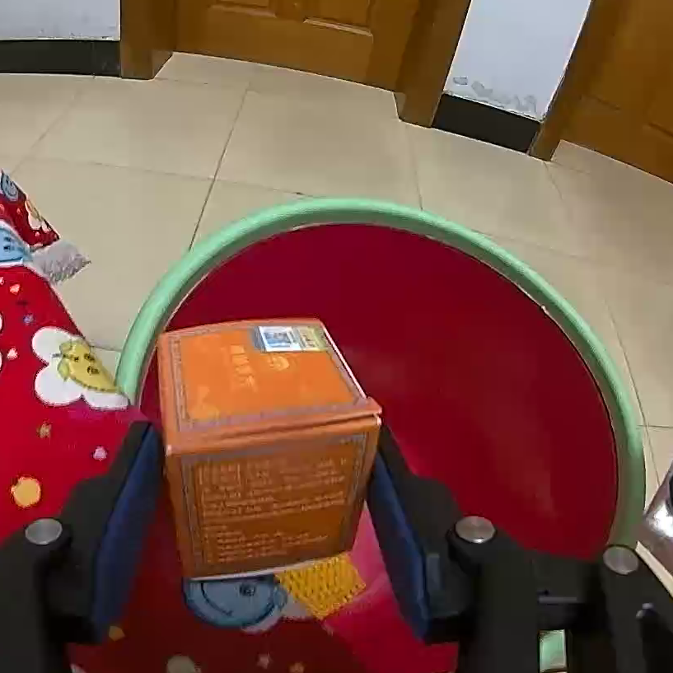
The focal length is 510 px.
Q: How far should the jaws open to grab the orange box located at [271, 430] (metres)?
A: Somewhere near 0.042 metres.
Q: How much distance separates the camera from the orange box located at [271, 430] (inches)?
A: 3.7 inches or so.
